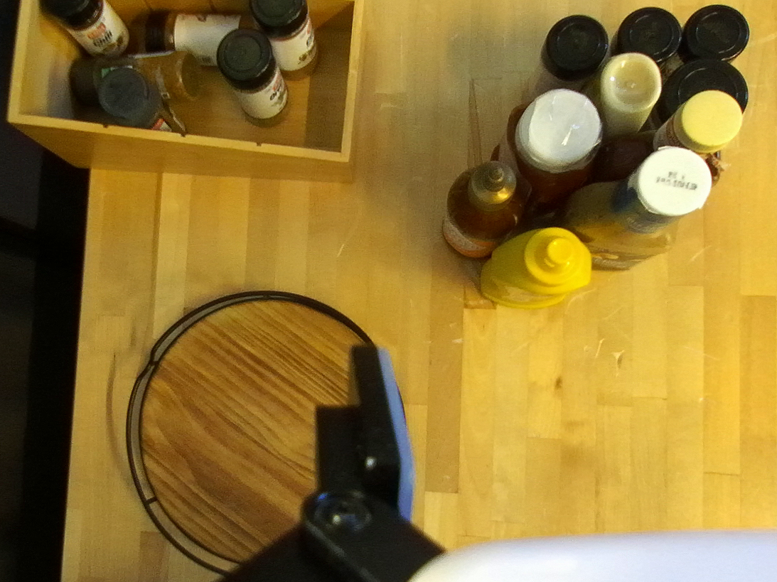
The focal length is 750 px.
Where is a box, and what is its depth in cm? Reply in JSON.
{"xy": [196, 152], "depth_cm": 62.9}
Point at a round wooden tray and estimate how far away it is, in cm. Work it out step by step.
Pixel: (248, 365)
Opposite edges: (178, 548), (282, 292)
Size in the image = sqrt((282 - 178)^2 + (548 - 292)^2) = 276 px
Physical size ≈ 24.1 cm
Distance from the camera = focal length * physical size / size in the image = 750 * 24.1 / 276 = 65.5 cm
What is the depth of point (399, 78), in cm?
68.2
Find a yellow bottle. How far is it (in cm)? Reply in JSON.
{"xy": [537, 266], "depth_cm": 51.7}
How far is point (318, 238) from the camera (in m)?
0.681
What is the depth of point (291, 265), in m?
0.683
